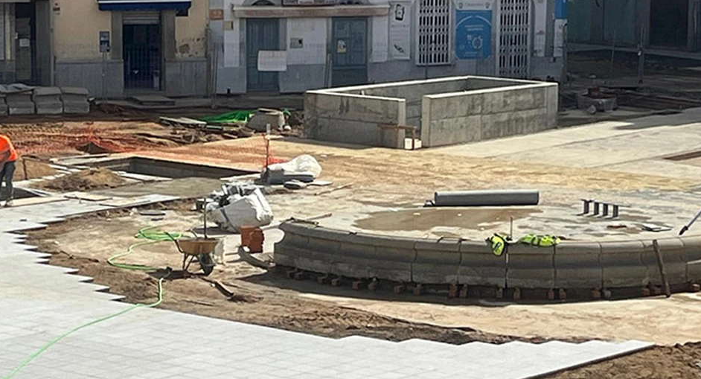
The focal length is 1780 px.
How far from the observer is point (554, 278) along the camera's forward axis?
2384 cm

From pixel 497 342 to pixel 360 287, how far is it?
420 cm

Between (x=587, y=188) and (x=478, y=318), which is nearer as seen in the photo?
(x=478, y=318)

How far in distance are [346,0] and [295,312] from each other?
29.7 metres

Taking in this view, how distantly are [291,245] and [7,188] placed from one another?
7131 mm

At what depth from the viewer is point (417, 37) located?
52523mm

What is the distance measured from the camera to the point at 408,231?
85.8 feet

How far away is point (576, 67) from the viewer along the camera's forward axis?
60.2m

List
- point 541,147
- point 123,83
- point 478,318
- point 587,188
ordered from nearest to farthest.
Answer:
point 478,318
point 587,188
point 541,147
point 123,83

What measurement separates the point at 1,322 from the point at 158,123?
2199 centimetres

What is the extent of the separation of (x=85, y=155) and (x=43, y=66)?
11.3 meters

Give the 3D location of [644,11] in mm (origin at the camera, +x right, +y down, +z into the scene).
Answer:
(10973, -6631, 66231)

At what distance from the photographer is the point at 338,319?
2191 cm

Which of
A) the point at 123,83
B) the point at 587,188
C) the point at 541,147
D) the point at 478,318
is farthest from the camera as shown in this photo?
the point at 123,83

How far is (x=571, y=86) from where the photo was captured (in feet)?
175

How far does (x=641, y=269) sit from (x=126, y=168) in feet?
50.8

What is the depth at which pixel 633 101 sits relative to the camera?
158 ft

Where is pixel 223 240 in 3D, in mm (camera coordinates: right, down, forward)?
(-1966, 784, 27494)

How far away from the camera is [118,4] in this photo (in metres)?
48.2

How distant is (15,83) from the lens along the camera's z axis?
47.6 meters

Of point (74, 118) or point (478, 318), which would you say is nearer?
point (478, 318)

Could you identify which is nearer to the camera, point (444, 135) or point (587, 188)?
point (587, 188)

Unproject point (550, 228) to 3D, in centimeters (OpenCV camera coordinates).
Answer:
(294, 58, 2608)
